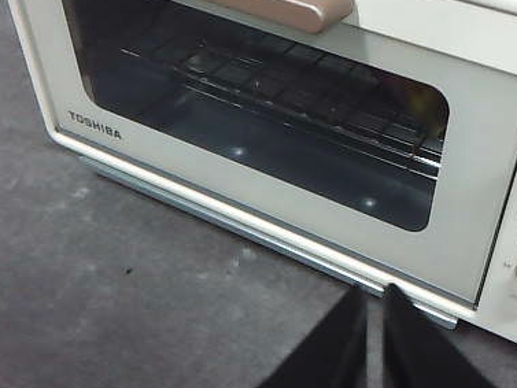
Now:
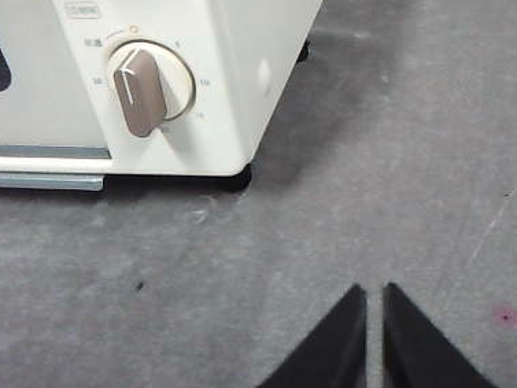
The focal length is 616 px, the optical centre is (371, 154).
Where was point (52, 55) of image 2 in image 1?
[475, 230]
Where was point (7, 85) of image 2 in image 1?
[418, 230]
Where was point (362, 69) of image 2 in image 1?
out of view
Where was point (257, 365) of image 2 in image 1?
out of view
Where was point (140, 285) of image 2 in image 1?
out of view
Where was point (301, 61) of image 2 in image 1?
out of view
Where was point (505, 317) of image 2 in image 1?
out of view
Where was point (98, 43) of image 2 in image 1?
out of view
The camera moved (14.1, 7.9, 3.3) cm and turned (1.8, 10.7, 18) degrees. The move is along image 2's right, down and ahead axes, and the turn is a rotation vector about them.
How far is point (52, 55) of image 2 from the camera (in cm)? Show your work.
In image 1: (475, 230)
Lens distortion: small
Without the rotation = (475, 230) rotated by (-1.8, -10.7, -18) degrees = (382, 230)
Shift in x = 382 - 52 = 330 px
Pixels from centre = 382 - 371 = 11 px
Depth = (focal length * move right - pixels from centre * move ahead) / shift = (616 * 14.1 - 11 * 3.3) / 330 = (8685.6 - 36.3) / 330 = 8649.3 / 330 = 26.2 cm
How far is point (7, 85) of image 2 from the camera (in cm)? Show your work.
In image 1: (418, 230)
Lens distortion: small
Without the rotation = (418, 230) rotated by (-1.8, -10.7, -18) degrees = (329, 249)
Shift in x = 329 - 7 = 322 px
Pixels from centre = 329 - 371 = -42 px
Depth = (focal length * move right - pixels from centre * move ahead) / shift = (616 * 14.1 - (-42) * 3.3) / 322 = (8685.6 - (-138.6)) / 322 = 8824.2 / 322 = 27.4 cm
